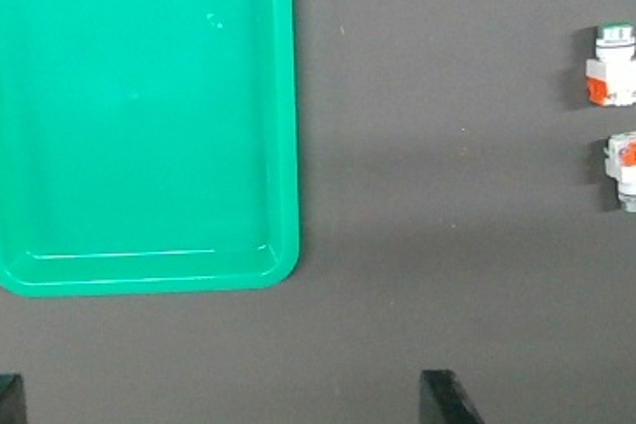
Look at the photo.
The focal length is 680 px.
Gripper-to-green tray at (117, 6) alignment offset, please. [meters] Reply in plain English.
It needs 0.110m to the left and 0.153m up.
Tell me the distance between the camera and the green tray at (117, 6). [meters] Reply in plain English.
Estimated at 0.534m.
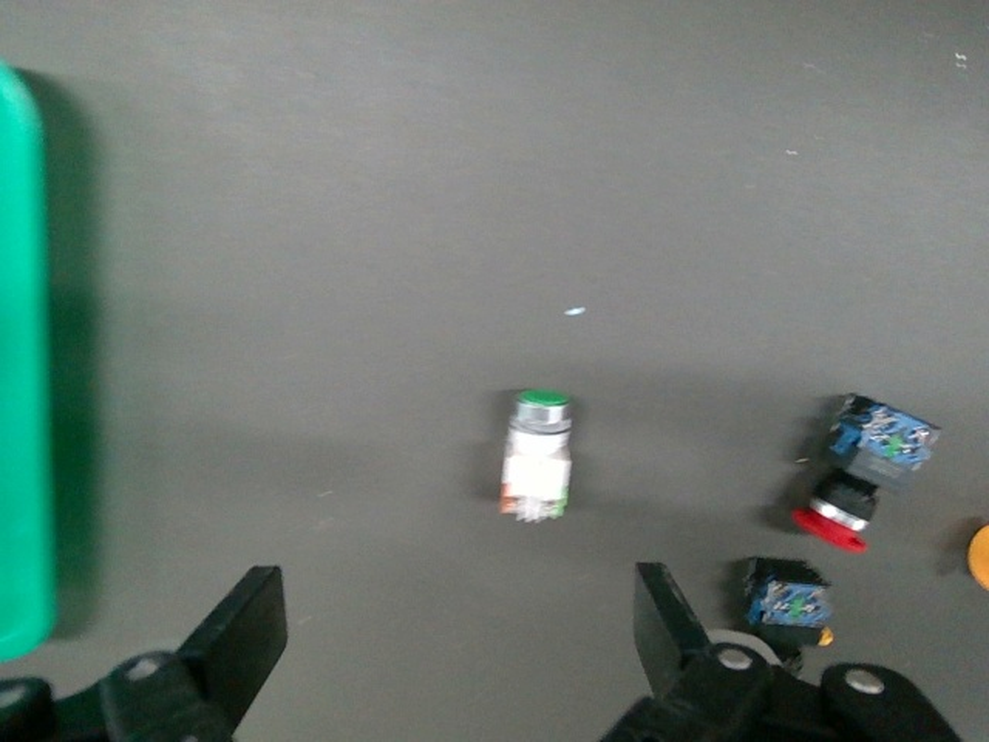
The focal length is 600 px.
Gripper-to-green tray at (25, 441) alignment offset, please. [meters] Reply in plain English.
It needs 0.236m to the left and 0.016m up.
Tell me the distance between the camera and the green tray at (25, 441). [meters] Reply in plain English.
Estimated at 0.308m.
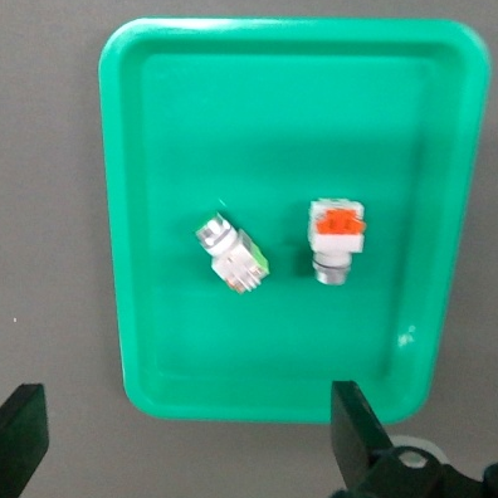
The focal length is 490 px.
Gripper-to-green tray at (249, 118) alignment offset, please. [meters] Reply in plain English.
It needs 0.031m to the right and 0.128m up.
Tell me the distance between the camera and the green tray at (249, 118). [meters] Reply in plain English.
Estimated at 0.367m.
